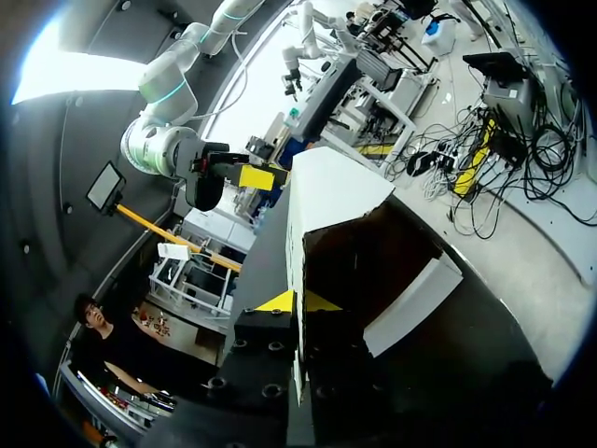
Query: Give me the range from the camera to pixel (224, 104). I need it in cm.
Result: 406.7 centimetres.
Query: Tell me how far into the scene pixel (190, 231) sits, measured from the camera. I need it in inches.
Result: 153.9 inches.
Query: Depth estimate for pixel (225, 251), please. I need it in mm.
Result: 4077 millimetres.
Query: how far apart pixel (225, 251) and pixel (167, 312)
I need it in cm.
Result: 187.2 centimetres.
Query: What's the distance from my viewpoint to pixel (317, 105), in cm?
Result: 121.0 centimetres.
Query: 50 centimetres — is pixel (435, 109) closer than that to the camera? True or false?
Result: False.
